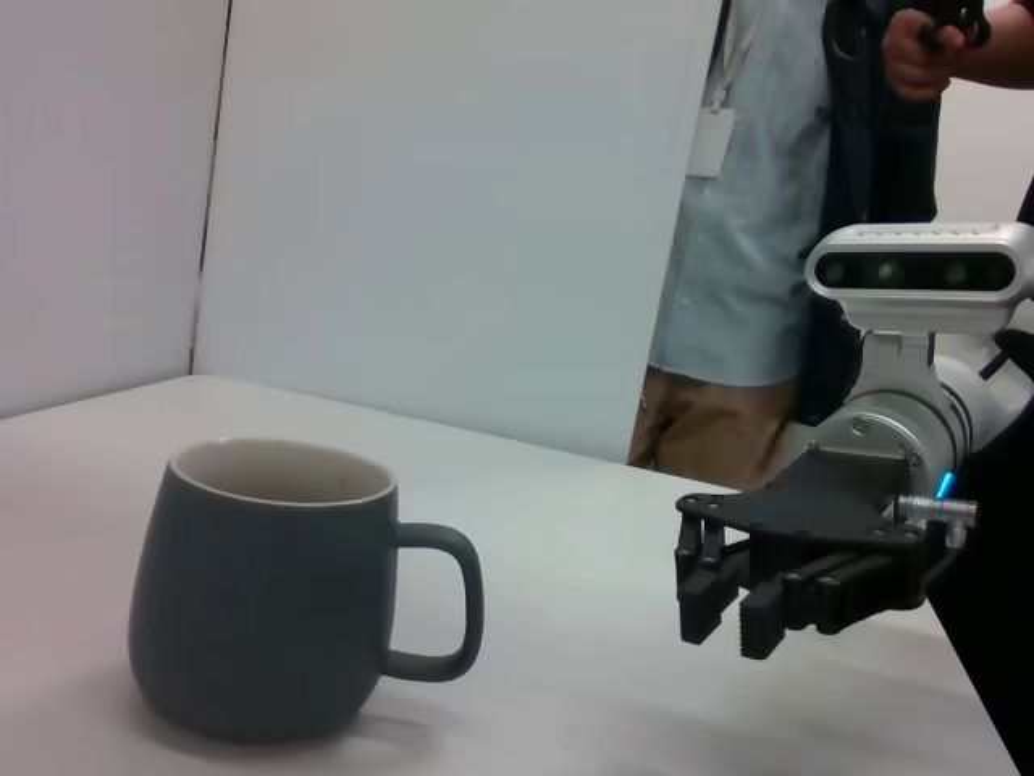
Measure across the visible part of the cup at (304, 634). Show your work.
True size ~ 11.7 cm
Endpoints: (292, 743), (325, 447)
Apparent size = sqrt((325 - 292)**2 + (743 - 447)**2) = 298 px
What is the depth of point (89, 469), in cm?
61.1
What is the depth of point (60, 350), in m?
0.721
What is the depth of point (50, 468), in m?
0.602
